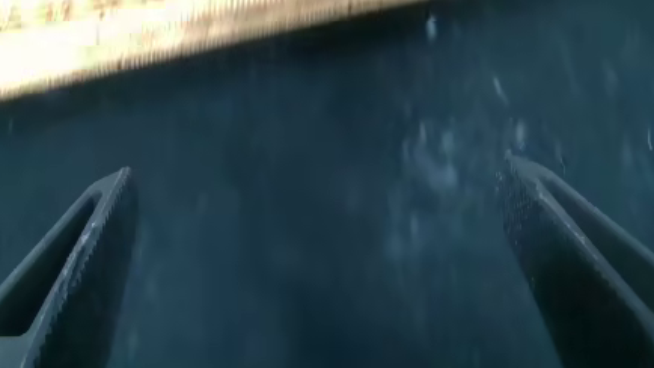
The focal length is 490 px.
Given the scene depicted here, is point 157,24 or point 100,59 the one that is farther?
point 100,59

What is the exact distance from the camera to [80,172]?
0.947 feet

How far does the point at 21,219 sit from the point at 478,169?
29.3cm

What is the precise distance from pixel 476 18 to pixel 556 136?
94 millimetres

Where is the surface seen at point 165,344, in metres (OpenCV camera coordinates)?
(-0.103, 0.102, 0.298)

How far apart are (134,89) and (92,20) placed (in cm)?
7.0

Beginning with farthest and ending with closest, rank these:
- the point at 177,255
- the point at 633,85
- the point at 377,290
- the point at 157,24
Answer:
1. the point at 633,85
2. the point at 377,290
3. the point at 177,255
4. the point at 157,24

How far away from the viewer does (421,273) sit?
0.326 m

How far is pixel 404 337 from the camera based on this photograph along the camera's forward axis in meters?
0.324

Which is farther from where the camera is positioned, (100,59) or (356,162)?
(356,162)

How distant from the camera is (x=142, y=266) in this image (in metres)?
0.295

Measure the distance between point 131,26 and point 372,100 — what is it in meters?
0.154

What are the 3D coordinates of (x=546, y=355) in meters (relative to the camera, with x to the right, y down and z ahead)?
(0.146, 0.115, 0.340)

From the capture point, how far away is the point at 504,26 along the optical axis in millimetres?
332

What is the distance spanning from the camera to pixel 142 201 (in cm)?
29.5

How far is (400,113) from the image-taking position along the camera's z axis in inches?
12.66

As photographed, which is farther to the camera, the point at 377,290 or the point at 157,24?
the point at 377,290

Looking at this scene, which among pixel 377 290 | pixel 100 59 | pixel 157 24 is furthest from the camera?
pixel 377 290

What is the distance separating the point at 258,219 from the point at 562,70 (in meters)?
0.223

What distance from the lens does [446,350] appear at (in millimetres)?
329

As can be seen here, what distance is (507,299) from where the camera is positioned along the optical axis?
33.5 cm

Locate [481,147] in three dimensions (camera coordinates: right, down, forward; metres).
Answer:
(0.100, -0.024, 0.331)

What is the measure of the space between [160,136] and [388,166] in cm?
14.6
